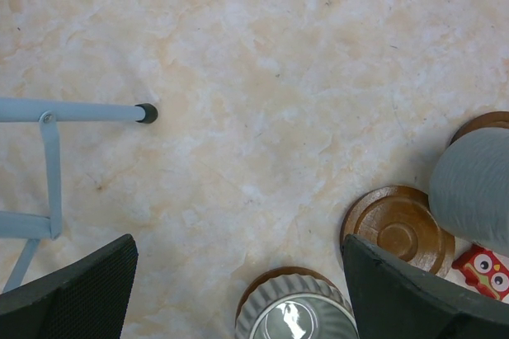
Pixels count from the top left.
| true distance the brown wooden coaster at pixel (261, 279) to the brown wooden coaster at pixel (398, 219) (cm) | 14.6 |
